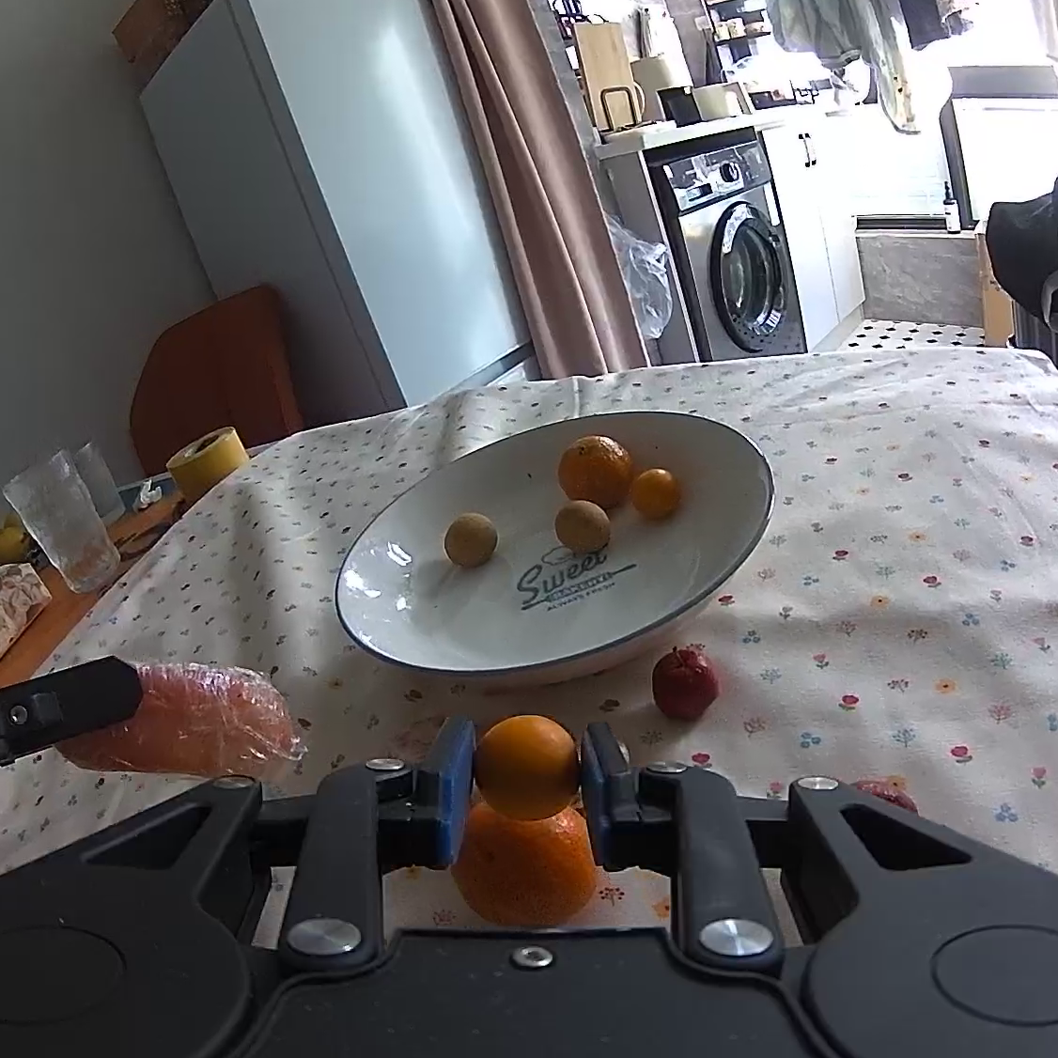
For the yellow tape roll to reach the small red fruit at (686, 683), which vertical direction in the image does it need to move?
Down
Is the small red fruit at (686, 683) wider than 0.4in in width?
Yes
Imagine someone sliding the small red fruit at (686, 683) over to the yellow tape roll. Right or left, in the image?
Left
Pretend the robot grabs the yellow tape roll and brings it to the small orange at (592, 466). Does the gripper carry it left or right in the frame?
Right
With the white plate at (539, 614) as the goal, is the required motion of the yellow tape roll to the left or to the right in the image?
Right
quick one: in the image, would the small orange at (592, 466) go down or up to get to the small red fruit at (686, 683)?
Down
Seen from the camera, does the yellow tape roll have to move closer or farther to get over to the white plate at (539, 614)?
Closer
